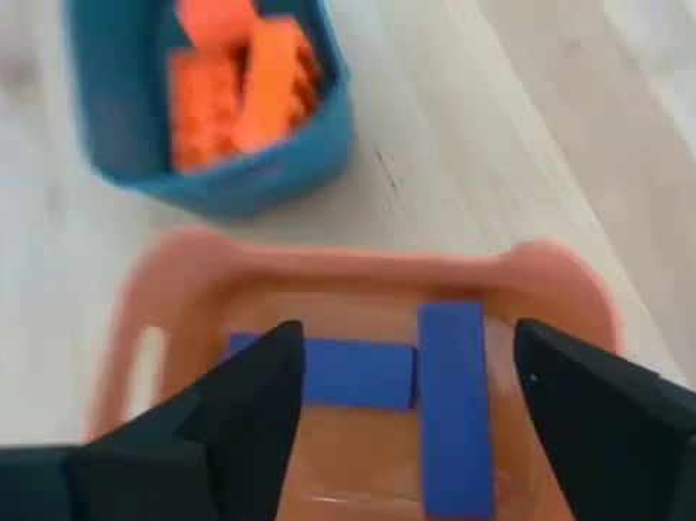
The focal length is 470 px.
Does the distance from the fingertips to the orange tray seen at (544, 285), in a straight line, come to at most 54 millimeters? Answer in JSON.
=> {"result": false}
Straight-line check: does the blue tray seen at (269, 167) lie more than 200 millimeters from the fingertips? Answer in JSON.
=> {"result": false}
